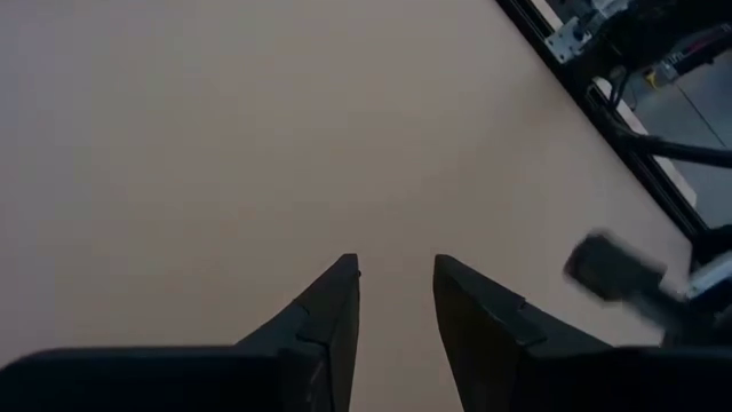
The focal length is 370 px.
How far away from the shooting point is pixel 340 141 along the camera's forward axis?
0.366m

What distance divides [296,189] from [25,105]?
193 millimetres

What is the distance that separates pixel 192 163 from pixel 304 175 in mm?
92

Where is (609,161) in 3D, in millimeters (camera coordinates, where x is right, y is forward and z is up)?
(414, 633, 82)

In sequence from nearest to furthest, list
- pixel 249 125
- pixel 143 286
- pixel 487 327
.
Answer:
1. pixel 487 327
2. pixel 143 286
3. pixel 249 125

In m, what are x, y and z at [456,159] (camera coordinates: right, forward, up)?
(0.105, 0.441, 0.060)

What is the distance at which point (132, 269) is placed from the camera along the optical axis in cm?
24.3

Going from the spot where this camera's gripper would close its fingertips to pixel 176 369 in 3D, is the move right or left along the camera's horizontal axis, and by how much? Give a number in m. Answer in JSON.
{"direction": "left", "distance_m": 0.028}

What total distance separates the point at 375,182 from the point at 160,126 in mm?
192

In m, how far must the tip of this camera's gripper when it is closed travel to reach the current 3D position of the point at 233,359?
0.078

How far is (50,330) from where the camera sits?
0.702 ft

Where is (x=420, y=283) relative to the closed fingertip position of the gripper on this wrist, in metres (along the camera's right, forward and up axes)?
(0.038, 0.240, -0.050)

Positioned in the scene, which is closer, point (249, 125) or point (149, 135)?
point (149, 135)

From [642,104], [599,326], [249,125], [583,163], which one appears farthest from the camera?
[642,104]

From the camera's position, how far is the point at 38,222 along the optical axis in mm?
229

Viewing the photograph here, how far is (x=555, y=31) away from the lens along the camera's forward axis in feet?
2.252

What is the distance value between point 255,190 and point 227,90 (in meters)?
0.097

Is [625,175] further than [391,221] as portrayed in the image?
Yes

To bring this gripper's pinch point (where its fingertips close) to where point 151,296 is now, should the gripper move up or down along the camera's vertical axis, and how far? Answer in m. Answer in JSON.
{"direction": "down", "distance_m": 0.039}

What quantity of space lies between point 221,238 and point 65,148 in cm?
11.9

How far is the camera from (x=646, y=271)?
0.595 ft

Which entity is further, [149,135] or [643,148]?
[643,148]

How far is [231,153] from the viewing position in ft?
1.007

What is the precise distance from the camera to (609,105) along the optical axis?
2.166ft

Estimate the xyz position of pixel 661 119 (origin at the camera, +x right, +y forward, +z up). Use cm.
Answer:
(253.0, 316.2, 77.8)

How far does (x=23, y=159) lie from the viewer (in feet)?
0.778

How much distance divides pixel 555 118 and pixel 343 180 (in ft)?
1.401
